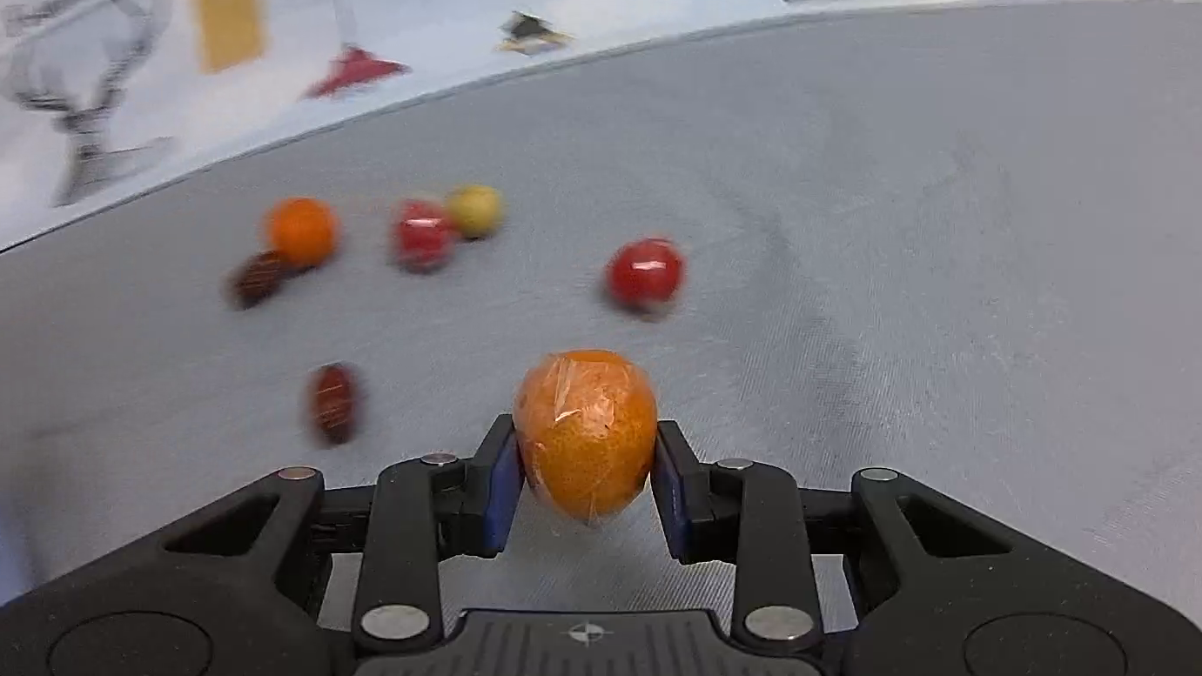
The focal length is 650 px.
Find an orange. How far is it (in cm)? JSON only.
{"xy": [587, 406], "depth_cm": 12.8}
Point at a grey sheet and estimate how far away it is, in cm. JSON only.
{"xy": [988, 253], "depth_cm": 25.7}
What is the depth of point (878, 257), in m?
0.265
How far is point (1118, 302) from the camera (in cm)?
22.4
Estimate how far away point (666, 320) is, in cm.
25.4
